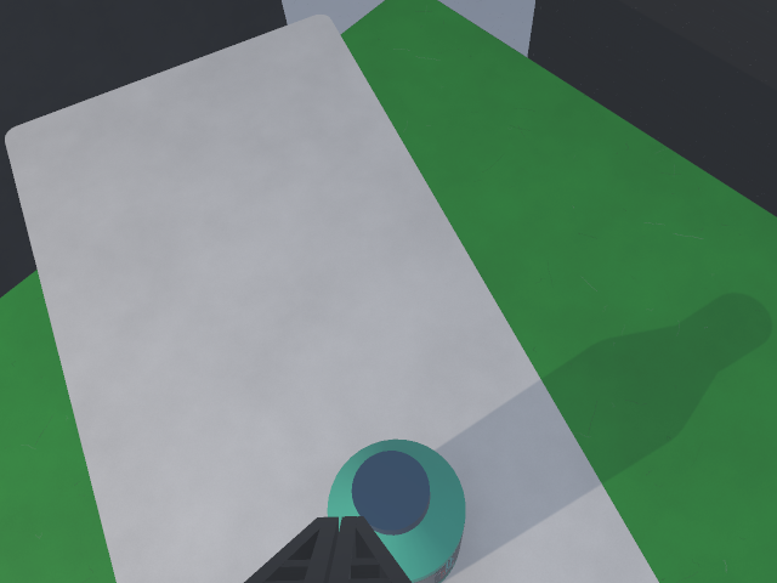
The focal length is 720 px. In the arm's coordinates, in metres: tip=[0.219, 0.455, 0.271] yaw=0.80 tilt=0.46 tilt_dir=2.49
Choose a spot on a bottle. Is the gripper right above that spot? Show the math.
Bottle: at (404, 504)
Spot straight below the gripper: below the image
Offset right in the image: about 0.010 m
Offset up in the image: about 0.030 m
Image right, in the arm's axes = (cos(yaw), sin(yaw)) = (cos(0.80), sin(0.80)) = (0.697, 0.717)
Image up, in the arm's axes = (-sin(yaw), cos(yaw)) = (-0.717, 0.697)
Move = offset right * image right + offset up * image up = 0.010 * (0.697, 0.717) + 0.030 * (-0.717, 0.697) = (-0.015, 0.028) m
New position = tip + move = (0.219, 0.455) + (-0.015, 0.028) = (0.204, 0.483) m
Length of the move = sqrt((-0.015)^2 + 0.028^2) = 0.032 m
Lined up (within 0.02 m)? 0.032 >= 0.02, so no
